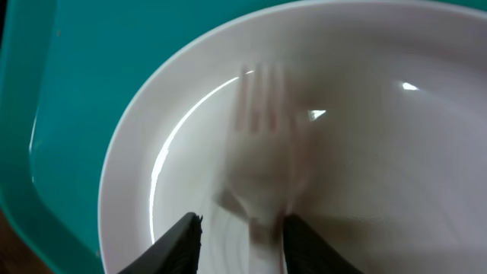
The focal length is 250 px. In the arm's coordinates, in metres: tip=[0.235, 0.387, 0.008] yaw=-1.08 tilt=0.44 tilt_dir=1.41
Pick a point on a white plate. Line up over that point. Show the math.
White plate: at (384, 59)
Where the gripper would land: (246, 219)
Offset right in the image ≈ 0.044 m
Offset up in the image ≈ 0.061 m
Image right, in the arm's axes = (cos(yaw), sin(yaw)) = (cos(-1.08), sin(-1.08)) = (0.471, -0.882)
Image up, in the arm's axes = (-sin(yaw), cos(yaw)) = (0.882, 0.471)
Move = offset right * image right + offset up * image up = 0.044 * (0.471, -0.882) + 0.061 * (0.882, 0.471) = (0.075, -0.010) m
Goal = tip + move = (0.235, 0.387) + (0.075, -0.010) = (0.310, 0.377) m
Distance to move = sqrt(0.075^2 + (-0.010)^2) = 0.076 m
Lined up to begin with (within 0.02 m)? 0.076 >= 0.02, so no
